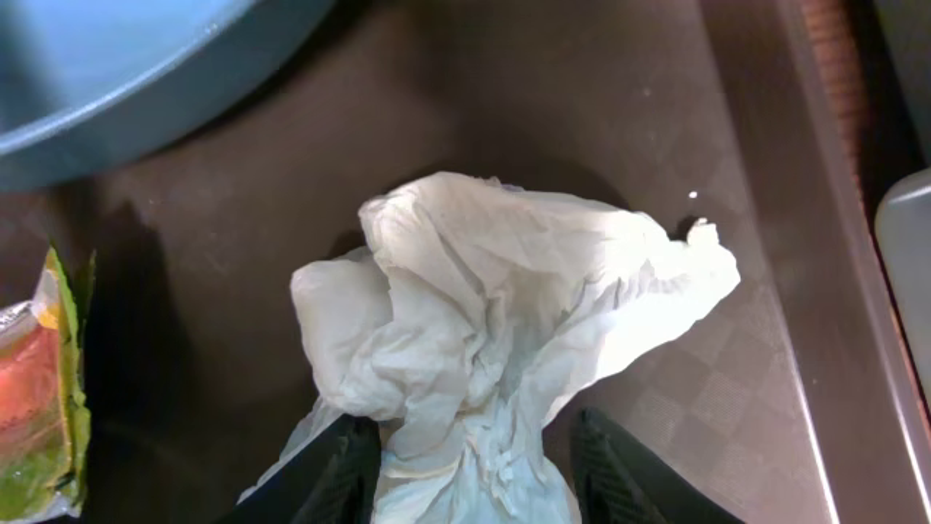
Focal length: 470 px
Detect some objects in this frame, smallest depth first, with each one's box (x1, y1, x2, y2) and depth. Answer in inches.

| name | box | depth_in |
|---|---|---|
| green snack wrapper | [0, 249, 93, 524] | 3.9 |
| gray plastic object | [0, 0, 335, 191] | 4.5 |

